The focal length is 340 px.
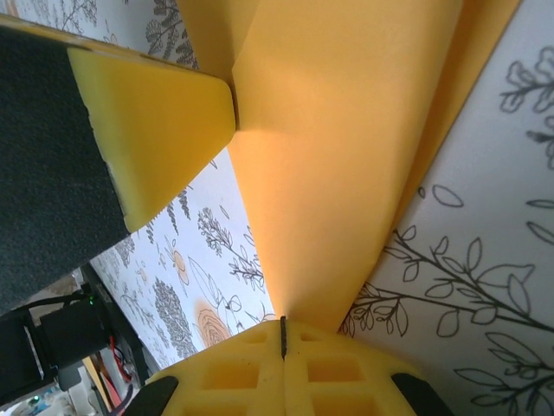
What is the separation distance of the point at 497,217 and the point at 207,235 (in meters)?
0.100

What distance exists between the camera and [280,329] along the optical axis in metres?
0.082

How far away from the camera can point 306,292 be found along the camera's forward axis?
0.280 ft

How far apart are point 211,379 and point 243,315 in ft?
0.188

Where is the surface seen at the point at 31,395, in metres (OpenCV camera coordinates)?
(-0.236, 0.178, 0.318)

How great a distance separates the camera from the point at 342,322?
8.3 cm

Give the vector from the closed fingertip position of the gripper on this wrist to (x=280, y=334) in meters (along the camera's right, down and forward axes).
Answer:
(-0.001, -0.006, -0.014)

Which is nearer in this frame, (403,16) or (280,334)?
(403,16)

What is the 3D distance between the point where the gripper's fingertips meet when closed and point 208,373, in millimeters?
31

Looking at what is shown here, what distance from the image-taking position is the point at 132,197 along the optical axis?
0.220 feet

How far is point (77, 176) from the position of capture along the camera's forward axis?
6.1 centimetres

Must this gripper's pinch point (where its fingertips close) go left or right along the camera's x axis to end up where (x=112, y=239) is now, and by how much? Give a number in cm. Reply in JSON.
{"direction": "left", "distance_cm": 3.5}

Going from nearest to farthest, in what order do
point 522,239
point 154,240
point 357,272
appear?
point 522,239 < point 357,272 < point 154,240

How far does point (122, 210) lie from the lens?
2.64 inches

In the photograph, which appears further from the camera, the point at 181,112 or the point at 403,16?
the point at 181,112

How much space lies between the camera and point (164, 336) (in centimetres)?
23.4

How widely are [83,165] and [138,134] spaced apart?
11 mm

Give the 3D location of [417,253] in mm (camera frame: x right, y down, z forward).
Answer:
(25, 8, 61)

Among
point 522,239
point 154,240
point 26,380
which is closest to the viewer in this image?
point 522,239

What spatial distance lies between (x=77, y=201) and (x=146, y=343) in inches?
10.78

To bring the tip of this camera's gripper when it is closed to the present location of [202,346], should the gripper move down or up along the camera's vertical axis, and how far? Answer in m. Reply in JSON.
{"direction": "down", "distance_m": 0.037}

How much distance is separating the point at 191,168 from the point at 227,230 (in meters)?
0.040

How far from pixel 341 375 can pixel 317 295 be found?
1.9 centimetres

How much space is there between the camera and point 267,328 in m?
0.083

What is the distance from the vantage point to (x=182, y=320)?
188mm

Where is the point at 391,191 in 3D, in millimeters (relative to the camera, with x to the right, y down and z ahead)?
(20, -3, 59)
